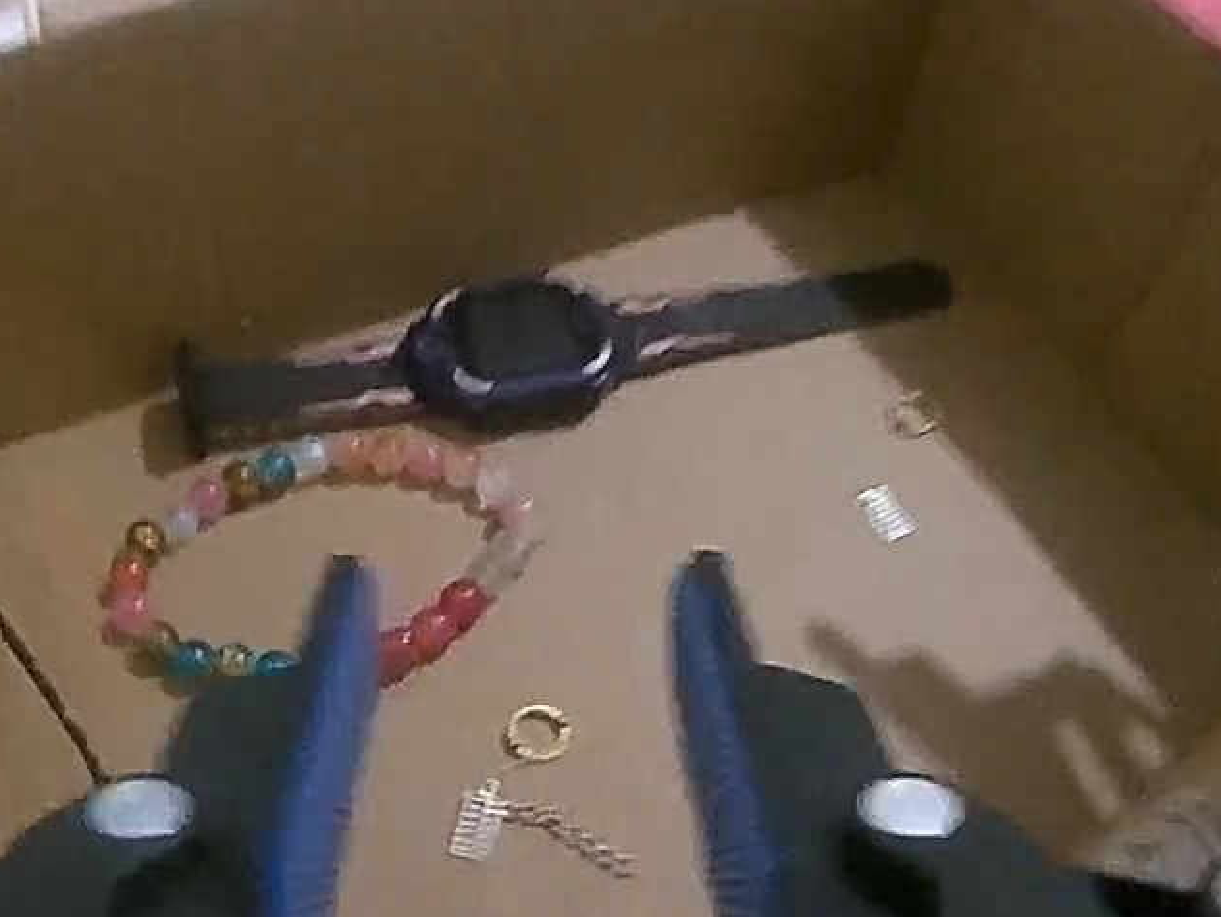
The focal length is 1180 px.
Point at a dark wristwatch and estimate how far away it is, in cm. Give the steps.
Pixel: (501, 355)
Opposite edges: (555, 277), (576, 420)
Size in the image = sqrt((576 - 555)**2 + (420 - 277)**2) = 145 px
True size ~ 4.0 cm
Distance from the camera = focal length * true size / size in the image = 1180 * 4.0 / 145 = 32.6 cm
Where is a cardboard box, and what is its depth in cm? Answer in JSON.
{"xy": [1196, 320], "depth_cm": 28.5}
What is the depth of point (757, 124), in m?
0.344
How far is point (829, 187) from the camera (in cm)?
37.8
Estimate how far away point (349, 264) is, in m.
0.304
